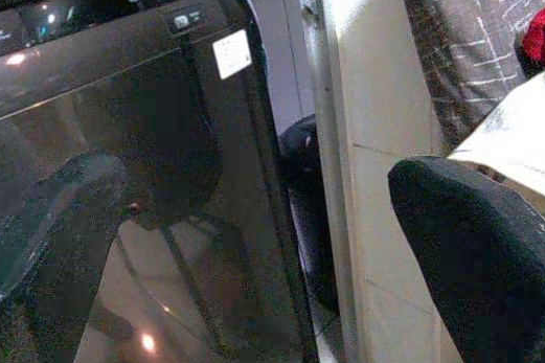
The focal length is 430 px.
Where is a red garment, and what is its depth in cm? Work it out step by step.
Position in the image: (540, 43)
Edge pixels: (540, 12), (540, 63)
Size in the image = 63 - 12 = 51 px
Actual size: about 3.8 cm
Depth = focal length * actual size / size in the image = 430 * 3.8 / 51 = 32.0 cm
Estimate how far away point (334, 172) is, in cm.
61.4
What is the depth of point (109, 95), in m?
0.41
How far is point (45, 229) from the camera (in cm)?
6.7
